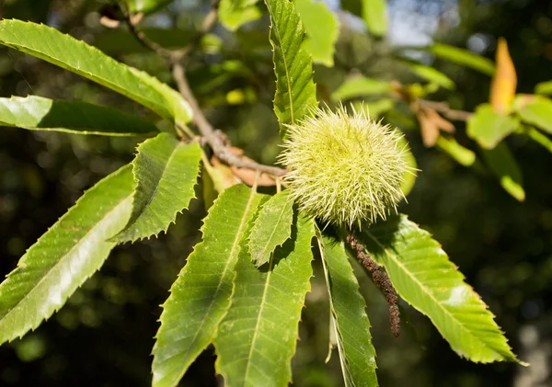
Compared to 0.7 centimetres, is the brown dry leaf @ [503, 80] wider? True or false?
True.

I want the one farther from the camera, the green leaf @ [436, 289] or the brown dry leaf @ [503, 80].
The brown dry leaf is farther.

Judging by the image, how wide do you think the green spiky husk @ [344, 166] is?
I'd say 5.8 centimetres.

